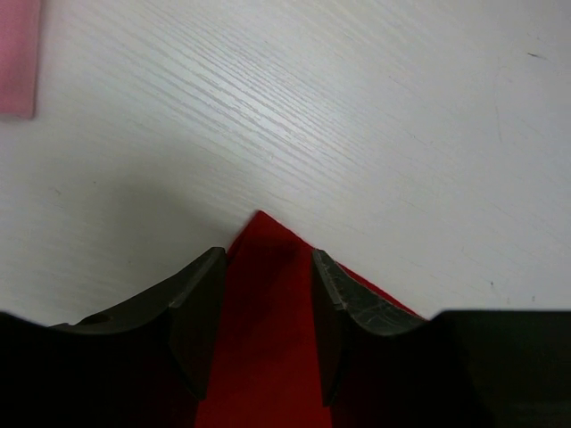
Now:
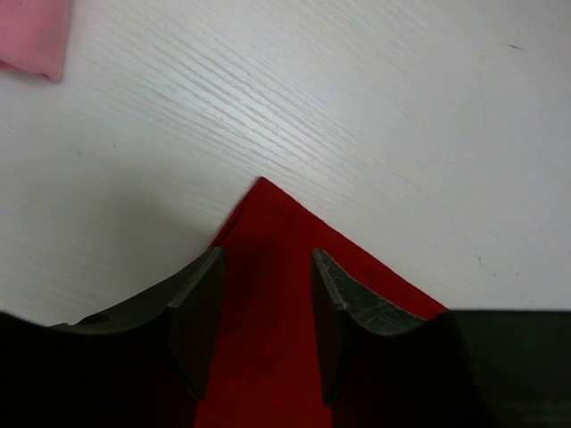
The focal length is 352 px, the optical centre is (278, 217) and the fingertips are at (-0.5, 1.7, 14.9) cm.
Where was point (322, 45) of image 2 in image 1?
[319, 65]
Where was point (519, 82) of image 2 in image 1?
[539, 94]
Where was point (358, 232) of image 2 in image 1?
[359, 261]
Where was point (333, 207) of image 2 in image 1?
[332, 236]
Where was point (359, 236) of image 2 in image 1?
[362, 266]
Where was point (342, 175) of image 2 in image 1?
[341, 202]
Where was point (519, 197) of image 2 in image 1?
[537, 218]
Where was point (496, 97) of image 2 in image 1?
[513, 112]
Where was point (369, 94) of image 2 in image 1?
[372, 115]
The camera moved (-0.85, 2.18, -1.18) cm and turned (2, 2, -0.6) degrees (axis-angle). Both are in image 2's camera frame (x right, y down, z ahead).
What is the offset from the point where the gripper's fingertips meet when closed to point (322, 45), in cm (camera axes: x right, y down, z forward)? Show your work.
Match in image 1: (319, 65)
Lens distortion: small
Without the rotation = (319, 65) rotated by (-2, -2, 0.6) degrees = (308, 80)
Disparity in y = 80 - 45 = 35 px
Pixels from centre = 80 - 217 = -137 px
Depth = (focal length * move down - pixels from centre * move ahead) / disparity = (352 * 2.18 - (-137) * (-1.18)) / 35 = (767.36 - 161.66) / 35 = 605.7 / 35 = 17.3 cm
Right of the camera = (x - centre x) * depth / focal length = (322 - 278) * 17.3 / 352 = 2.2 cm
Down from the camera = (y - centre y) * depth / focal length = (45 - 217) * 17.3 / 352 = -8.5 cm
From the fingertips = (right, down, depth) - fingertips = (2.2, -8.5, 17.3) - (-0.5, 1.7, 14.9) = (2.7, -10.2, 2.4) cm
Between the fingers? no
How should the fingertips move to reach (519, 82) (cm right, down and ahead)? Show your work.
Match in image 1: (539, 94)
Lens distortion: small
Without the rotation = (539, 94) rotated by (-2, -2, 0.6) degrees = (519, 113)
Disparity in y = 113 - 82 = 31 px
Pixels from centre = 113 - 217 = -104 px
Depth = (focal length * move down - pixels from centre * move ahead) / disparity = (352 * 2.18 - (-104) * (-1.18)) / 31 = (767.36 - 122.72) / 31 = 644.64 / 31 = 20.8 cm
Right of the camera ~ 14.5 cm
Down from the camera ~ -8.1 cm
From the fingertips = (right, down, depth) - fingertips = (14.5, -8.1, 20.8) - (-0.5, 1.7, 14.9) = (15.0, -9.8, 5.9) cm
Between the fingers? no
